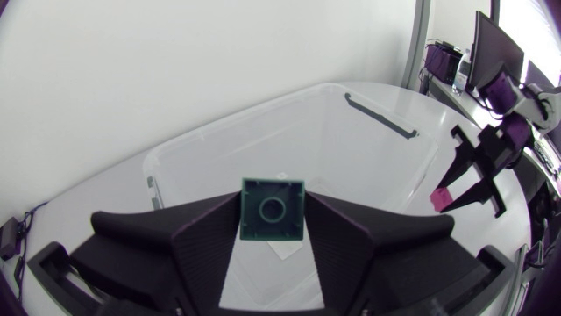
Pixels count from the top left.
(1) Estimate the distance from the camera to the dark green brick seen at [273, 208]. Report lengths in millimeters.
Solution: 95 millimetres
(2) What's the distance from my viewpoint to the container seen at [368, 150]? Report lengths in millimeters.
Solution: 282 millimetres
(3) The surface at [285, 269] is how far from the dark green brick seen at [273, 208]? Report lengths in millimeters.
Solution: 209 millimetres
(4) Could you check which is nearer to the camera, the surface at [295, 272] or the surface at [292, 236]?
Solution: The surface at [292, 236]
